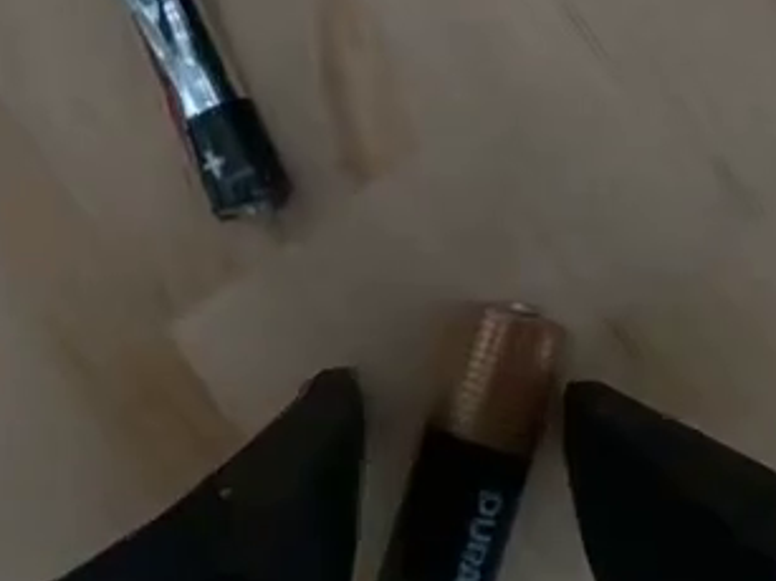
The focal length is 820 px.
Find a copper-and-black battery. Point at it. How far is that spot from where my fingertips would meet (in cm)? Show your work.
Where the fingertips would meet: pixel (460, 418), depth ≈ 11.0 cm
Copper-and-black battery: pixel (461, 534), depth ≈ 9.5 cm
Ahead = object depth − fingertip depth = 9.5 − 11.0 = -1.5 cm
Right of the fingertips ≈ -0.1 cm
Down from the fingertips ≈ 1.1 cm
Total distance = √(ahead² + right² + down²) = √((-1.5)² + (-0.1)² + 1.1²) = 1.9 cm
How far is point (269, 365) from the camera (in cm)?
10.0
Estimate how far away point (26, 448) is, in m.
0.10
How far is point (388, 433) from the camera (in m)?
0.10
